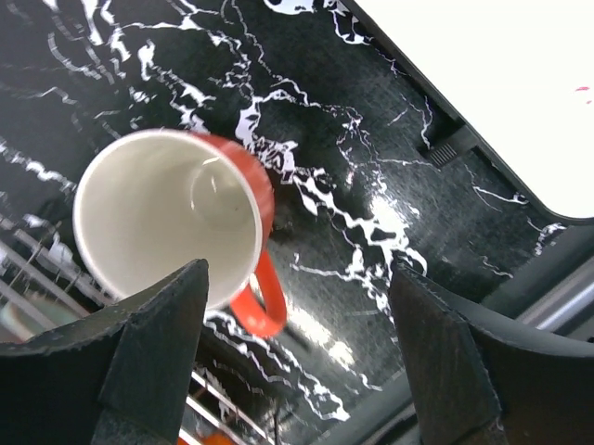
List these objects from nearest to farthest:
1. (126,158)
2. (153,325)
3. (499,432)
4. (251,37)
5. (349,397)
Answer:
(499,432) → (153,325) → (126,158) → (251,37) → (349,397)

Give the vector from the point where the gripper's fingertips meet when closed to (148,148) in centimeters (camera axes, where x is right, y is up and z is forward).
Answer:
(-6.7, 5.5, 1.5)

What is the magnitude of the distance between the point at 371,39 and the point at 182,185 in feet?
0.496

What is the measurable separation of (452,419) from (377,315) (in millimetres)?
186

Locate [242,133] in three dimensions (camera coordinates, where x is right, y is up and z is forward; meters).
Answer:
(-0.039, 0.062, 0.243)

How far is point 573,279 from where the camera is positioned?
0.258 m

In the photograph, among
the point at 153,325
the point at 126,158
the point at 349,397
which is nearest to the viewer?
the point at 153,325

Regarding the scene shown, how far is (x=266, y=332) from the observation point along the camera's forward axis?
0.597 ft

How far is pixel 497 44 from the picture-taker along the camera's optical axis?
0.180 metres

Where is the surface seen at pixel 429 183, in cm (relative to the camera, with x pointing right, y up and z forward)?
(8.7, 2.9, 24.4)

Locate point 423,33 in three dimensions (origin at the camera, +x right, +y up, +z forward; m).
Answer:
(0.066, 0.103, 0.193)

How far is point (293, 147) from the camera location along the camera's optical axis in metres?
0.244

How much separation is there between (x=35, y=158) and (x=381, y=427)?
334 mm

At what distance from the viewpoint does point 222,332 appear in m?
0.281

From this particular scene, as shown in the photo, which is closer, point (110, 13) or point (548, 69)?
point (548, 69)

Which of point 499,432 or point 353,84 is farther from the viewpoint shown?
point 353,84

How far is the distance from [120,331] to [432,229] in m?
0.217

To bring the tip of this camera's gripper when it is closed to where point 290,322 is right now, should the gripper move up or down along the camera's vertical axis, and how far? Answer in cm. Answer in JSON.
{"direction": "down", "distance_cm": 5.3}

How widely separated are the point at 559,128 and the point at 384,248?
12.3 centimetres

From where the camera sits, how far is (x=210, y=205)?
0.820ft

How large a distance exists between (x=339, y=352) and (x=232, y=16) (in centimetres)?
24.6

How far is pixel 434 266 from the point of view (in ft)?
0.847

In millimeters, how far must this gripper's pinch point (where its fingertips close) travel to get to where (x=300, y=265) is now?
115

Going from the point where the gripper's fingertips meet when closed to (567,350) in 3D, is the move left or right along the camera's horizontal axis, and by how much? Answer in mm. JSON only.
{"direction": "right", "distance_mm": 48}

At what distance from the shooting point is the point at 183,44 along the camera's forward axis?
0.232m

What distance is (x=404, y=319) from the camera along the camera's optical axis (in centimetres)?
12.6

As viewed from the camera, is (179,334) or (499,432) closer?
(499,432)
